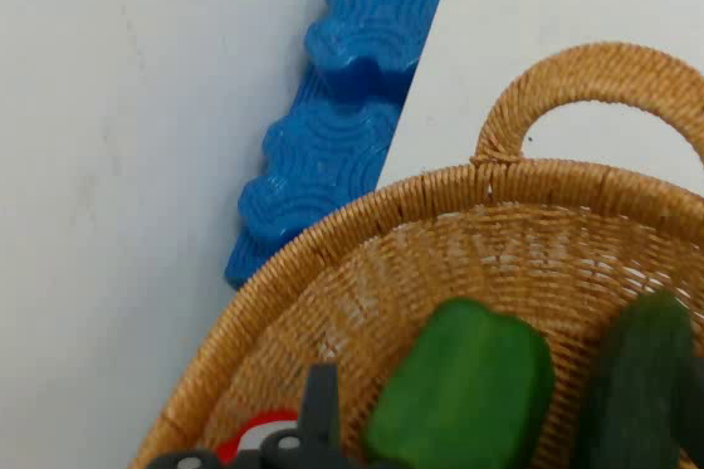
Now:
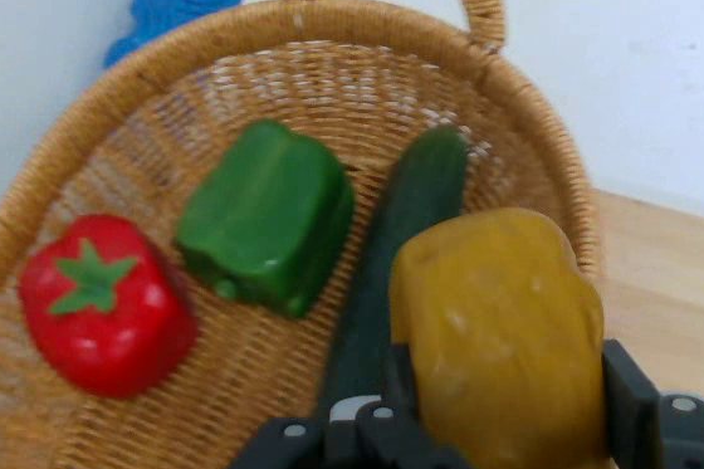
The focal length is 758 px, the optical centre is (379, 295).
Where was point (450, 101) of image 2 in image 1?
[666, 263]
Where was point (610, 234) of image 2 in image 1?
out of view
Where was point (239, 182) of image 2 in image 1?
[439, 377]
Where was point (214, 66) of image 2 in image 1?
[391, 233]
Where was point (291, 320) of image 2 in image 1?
out of view
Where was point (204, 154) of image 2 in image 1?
[371, 320]
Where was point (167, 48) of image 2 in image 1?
[344, 220]
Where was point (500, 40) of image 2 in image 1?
out of view
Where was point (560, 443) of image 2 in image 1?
out of view
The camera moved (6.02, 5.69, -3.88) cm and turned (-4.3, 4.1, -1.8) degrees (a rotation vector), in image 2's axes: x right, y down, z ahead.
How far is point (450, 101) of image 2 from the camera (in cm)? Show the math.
Match in image 1: (666, 263)
Lens distortion: small
Corrected for the turn = (666, 263) rotated by (4.3, -4.1, 1.8) degrees = (609, 215)
Disparity in x = 609 - 450 = 159 px
Pixels from centre = 609 - 379 = 230 px
Depth = (focal length * move right - pixels from centre * move ahead) / disparity = (758 * 6.02 - 230 * (-3.88)) / 159 = (4563.16 - (-892.4)) / 159 = 5455.56 / 159 = 34.3 cm
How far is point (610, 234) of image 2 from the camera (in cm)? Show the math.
Match in image 1: out of view, so can't triangulate
Estimated depth: about 37.2 cm
